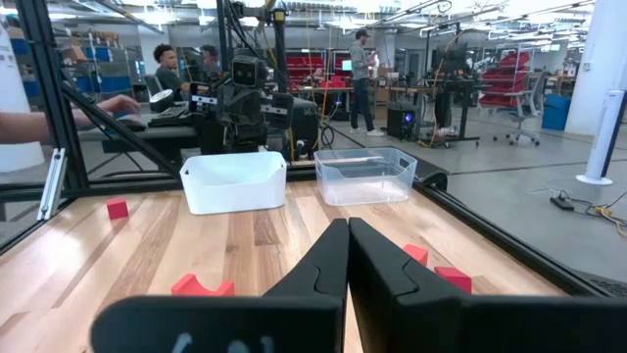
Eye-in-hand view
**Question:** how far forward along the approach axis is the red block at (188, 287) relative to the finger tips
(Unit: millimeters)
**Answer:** 186 mm ahead.

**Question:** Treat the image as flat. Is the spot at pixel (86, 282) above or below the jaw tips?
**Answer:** In the image, the spot at pixel (86, 282) is below the jaw tips.

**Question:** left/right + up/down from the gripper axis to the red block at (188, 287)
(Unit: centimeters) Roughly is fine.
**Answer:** You'd move 15 cm to the left and 18 cm down.

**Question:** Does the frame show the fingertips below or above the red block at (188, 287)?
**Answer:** In the frame, the fingertips are above the red block at (188, 287).

